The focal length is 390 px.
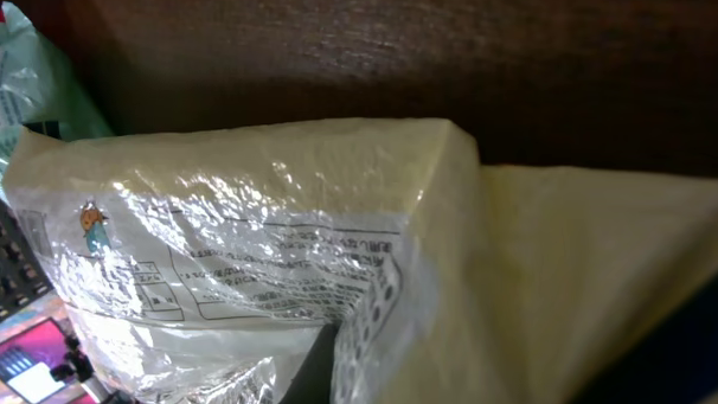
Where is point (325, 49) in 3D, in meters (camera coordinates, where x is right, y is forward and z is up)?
(-0.007, 0.079, 0.032)

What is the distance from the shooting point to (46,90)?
5.84 inches

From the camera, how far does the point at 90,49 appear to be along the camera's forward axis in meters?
0.160

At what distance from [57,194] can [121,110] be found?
69 mm

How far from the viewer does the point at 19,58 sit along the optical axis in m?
0.144

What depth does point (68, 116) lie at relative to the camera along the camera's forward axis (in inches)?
6.20

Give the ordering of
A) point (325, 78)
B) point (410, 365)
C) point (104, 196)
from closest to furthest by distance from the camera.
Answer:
point (410, 365), point (325, 78), point (104, 196)

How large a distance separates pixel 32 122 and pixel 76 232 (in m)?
0.064

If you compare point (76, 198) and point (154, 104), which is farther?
point (154, 104)

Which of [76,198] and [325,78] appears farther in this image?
[76,198]

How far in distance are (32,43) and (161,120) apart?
0.058 metres

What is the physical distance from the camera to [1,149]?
14.4 cm

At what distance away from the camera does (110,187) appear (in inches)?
4.04

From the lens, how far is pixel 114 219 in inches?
4.16

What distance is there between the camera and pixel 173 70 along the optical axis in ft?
0.399

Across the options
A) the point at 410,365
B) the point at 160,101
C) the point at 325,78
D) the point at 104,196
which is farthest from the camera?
the point at 160,101

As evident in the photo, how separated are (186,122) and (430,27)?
0.327 ft

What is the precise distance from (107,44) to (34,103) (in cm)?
3.6

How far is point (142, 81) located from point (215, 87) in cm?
4.8

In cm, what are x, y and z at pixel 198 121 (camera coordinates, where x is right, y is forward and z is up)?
(-5.4, 12.8, 2.7)

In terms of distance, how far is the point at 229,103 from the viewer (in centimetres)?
11.1

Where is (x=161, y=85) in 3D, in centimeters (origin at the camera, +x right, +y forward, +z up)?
(-6.8, 13.2, 4.0)

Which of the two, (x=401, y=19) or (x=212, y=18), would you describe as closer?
(x=401, y=19)
